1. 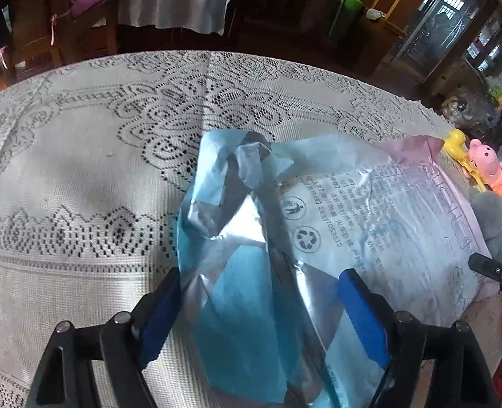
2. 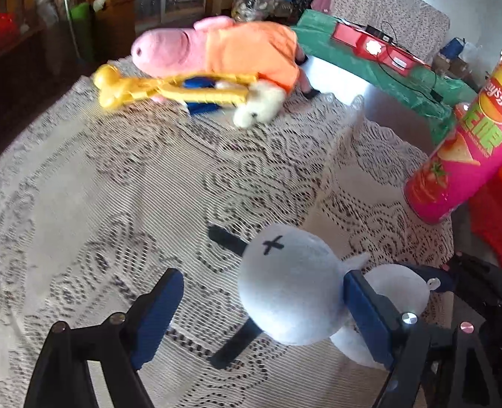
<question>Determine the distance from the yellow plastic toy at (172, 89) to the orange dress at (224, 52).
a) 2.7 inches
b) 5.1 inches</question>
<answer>a</answer>
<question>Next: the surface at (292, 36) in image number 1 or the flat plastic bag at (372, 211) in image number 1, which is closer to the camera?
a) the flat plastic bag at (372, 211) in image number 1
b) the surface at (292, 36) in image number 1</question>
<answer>a</answer>
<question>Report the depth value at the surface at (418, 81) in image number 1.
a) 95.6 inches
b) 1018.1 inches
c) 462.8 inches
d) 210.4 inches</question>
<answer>a</answer>
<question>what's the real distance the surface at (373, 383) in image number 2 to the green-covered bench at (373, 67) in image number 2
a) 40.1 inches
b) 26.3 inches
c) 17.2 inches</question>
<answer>a</answer>
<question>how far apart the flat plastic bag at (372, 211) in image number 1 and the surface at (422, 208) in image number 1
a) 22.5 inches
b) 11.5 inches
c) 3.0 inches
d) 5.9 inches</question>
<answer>c</answer>
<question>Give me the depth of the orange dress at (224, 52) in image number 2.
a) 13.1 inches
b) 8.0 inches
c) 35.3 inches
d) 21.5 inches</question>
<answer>b</answer>
